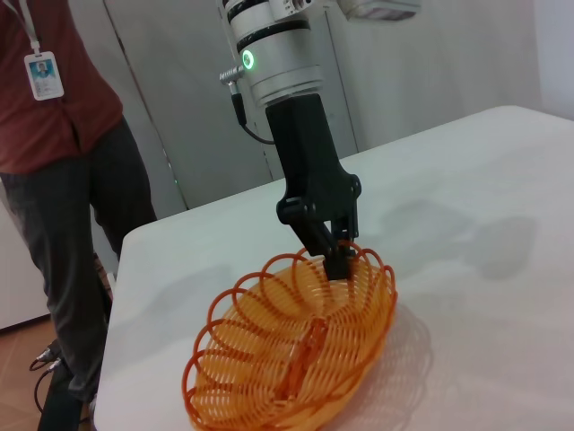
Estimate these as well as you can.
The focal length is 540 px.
**Question:** What's the distance to the surface at (369, 132) from the camera position?
**Answer:** 175.5 centimeters

**Question:** What's the distance from my viewpoint to the person seen at (53, 179)?
**Answer:** 114.8 centimeters

**Question:** Determine whether the surface at (341, 338) is positioned farther from the camera than the surface at (13, 368).
**Answer:** no

**Question:** what is distance between the basket seen at (297, 358) and the person seen at (53, 179)
**Answer:** 93.6 centimeters

**Question:** How far into the scene is the surface at (148, 22), counting from the camera?
**Answer:** 173.9 centimeters

**Question:** Camera distance of the basket seen at (297, 358)?
**Answer:** 38.0 centimeters

**Question:** How far is the surface at (13, 368) to the surface at (148, 22)?
**Answer:** 122.9 centimeters

**Question:** From the camera's point of view, is the surface at (317, 340) more than 70 centimeters away?
**Answer:** no

